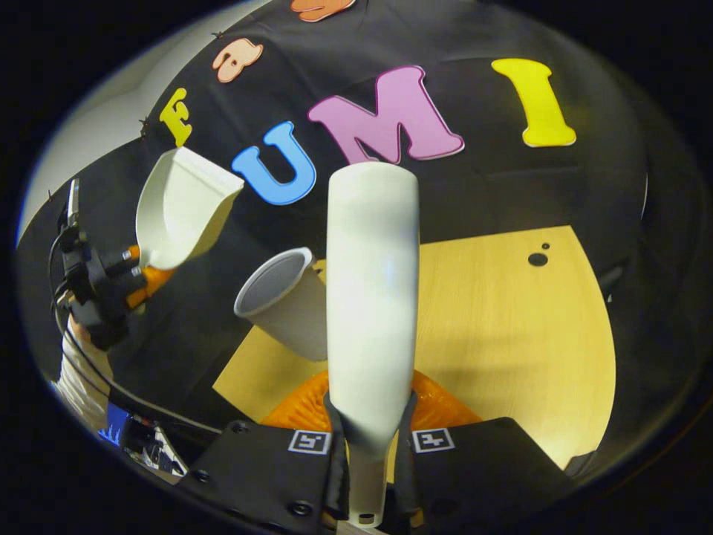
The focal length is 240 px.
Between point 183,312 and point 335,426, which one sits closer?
point 335,426

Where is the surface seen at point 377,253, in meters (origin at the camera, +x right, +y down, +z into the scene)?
(0.008, -0.006, 0.085)

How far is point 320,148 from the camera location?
1.919ft

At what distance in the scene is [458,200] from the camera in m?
0.575

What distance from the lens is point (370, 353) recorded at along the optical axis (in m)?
0.086

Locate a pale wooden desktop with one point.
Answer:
(497, 312)

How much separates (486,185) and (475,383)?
522 millimetres

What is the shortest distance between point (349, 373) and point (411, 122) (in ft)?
1.948

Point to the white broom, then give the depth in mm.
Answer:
[371, 297], 86 mm

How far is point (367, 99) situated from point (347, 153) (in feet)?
0.599

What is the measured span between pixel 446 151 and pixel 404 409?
0.600m

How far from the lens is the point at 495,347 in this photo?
380mm

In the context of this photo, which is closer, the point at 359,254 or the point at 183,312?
the point at 359,254

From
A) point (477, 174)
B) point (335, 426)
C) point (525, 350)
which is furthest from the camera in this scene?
point (477, 174)

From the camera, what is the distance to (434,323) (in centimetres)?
49.9

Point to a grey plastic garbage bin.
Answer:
(282, 304)

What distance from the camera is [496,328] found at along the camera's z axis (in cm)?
41.3

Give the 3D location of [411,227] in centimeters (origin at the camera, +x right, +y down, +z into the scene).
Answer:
(2.1, -1.8, 8.9)

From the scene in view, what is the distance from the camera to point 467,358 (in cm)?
39.0

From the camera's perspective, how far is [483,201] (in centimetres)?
54.9
